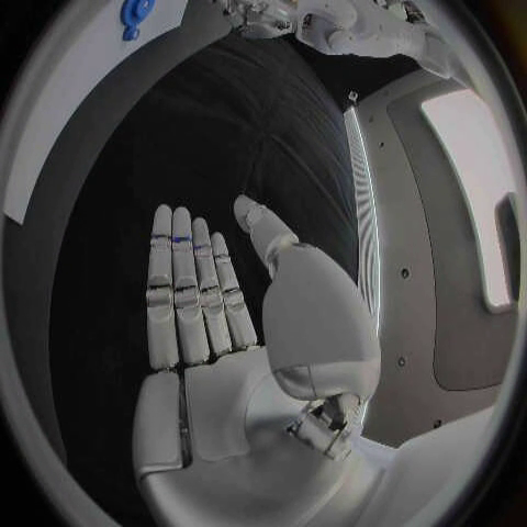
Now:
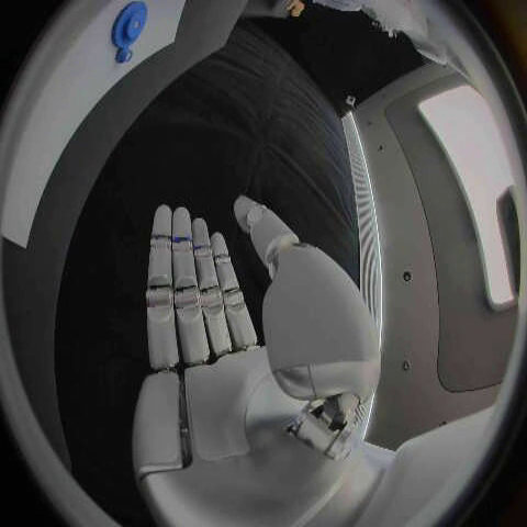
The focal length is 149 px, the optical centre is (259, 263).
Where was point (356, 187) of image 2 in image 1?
[356, 183]
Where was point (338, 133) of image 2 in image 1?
[340, 128]
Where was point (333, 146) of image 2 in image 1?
[334, 141]
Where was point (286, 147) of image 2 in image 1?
[287, 139]
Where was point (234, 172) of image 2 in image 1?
[235, 162]
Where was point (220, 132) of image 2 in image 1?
[221, 120]
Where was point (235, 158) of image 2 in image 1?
[236, 147]
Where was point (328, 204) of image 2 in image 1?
[329, 199]
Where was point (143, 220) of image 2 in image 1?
[141, 206]
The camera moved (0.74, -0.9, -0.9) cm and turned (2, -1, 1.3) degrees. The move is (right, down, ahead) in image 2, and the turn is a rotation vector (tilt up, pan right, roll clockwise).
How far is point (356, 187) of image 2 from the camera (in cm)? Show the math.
In image 1: (356, 183)
Lens distortion: too large to triangulate
Estimated depth ≈ 135.9 cm
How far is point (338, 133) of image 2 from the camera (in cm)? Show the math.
In image 1: (340, 128)
Lens distortion: too large to triangulate
Estimated depth ≈ 148.7 cm
